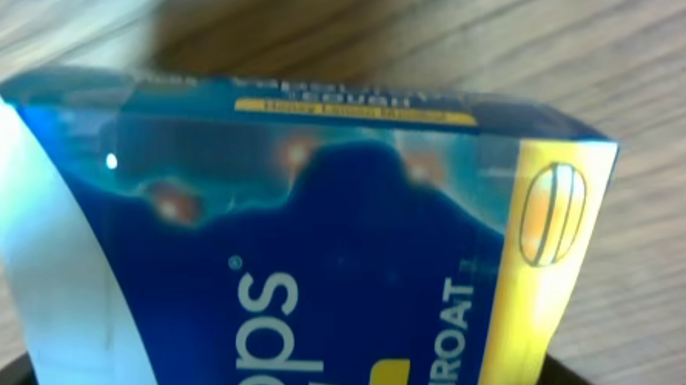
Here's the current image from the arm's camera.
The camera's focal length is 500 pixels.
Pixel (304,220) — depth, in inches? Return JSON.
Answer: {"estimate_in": 2.4}
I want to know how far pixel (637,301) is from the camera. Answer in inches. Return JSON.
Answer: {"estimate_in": 6.9}
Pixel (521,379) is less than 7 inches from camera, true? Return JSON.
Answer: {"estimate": true}
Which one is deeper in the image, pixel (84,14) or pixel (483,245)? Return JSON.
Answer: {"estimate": "pixel (84,14)"}
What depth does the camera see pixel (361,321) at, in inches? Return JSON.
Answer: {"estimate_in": 2.6}
